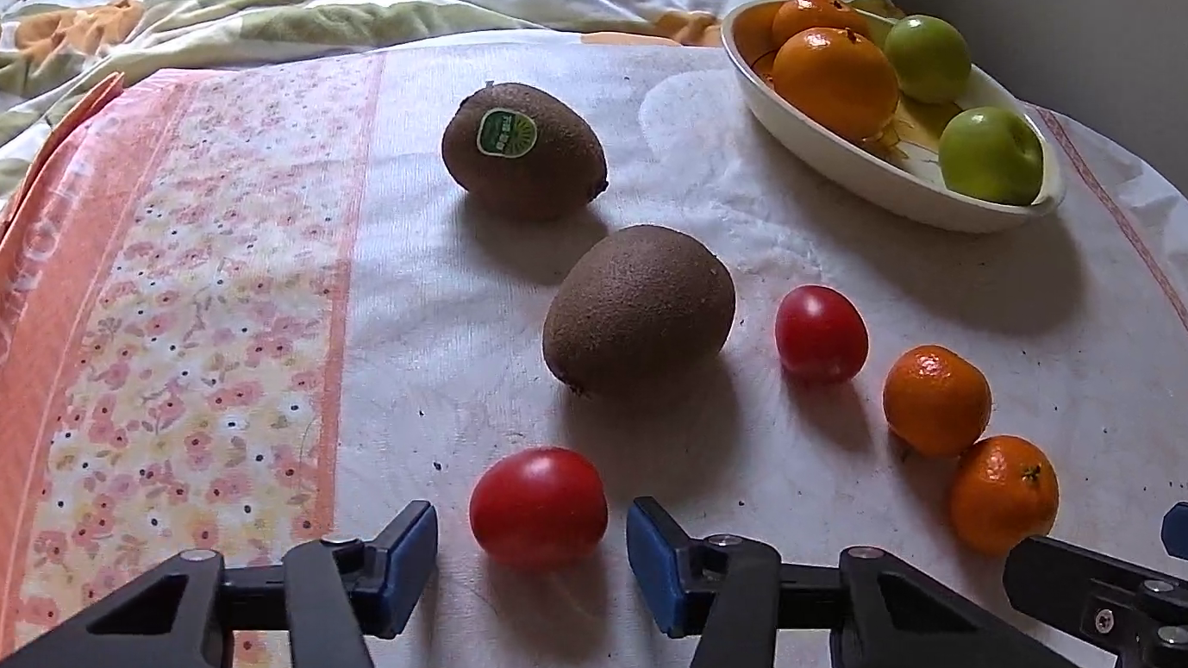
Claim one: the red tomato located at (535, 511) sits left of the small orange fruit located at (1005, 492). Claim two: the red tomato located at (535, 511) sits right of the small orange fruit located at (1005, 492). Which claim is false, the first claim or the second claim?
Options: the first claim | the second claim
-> the second claim
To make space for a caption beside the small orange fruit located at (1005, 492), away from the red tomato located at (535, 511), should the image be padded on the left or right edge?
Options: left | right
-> right
